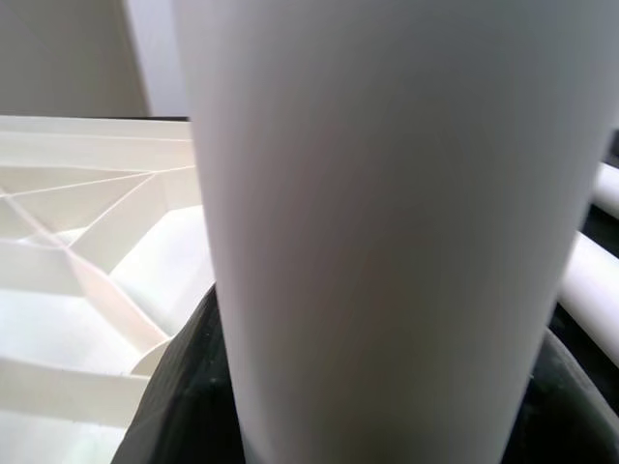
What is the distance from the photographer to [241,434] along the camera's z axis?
0.208 ft

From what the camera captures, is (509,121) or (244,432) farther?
(244,432)

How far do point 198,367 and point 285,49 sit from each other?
1.86 inches

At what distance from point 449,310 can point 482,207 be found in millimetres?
15

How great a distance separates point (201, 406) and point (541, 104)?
0.059m

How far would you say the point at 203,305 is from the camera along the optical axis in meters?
0.072

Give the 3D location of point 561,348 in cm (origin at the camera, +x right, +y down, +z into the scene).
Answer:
(4.2, 2.0, 6.5)

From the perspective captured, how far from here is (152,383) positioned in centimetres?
6.2

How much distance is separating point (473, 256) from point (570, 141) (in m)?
0.017

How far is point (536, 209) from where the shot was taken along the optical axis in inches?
1.89

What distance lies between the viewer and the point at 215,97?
52 millimetres

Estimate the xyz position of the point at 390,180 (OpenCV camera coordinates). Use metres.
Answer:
(0.009, -0.005, 0.046)

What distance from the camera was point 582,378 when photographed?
62 millimetres

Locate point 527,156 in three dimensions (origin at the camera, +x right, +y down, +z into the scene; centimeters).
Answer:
(2.5, -0.8, 4.4)

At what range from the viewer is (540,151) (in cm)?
4.5

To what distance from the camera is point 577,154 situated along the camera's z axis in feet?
0.155

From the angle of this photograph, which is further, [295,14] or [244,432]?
[244,432]

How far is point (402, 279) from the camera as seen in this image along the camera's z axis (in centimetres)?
5.0

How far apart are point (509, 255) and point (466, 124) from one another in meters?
0.018
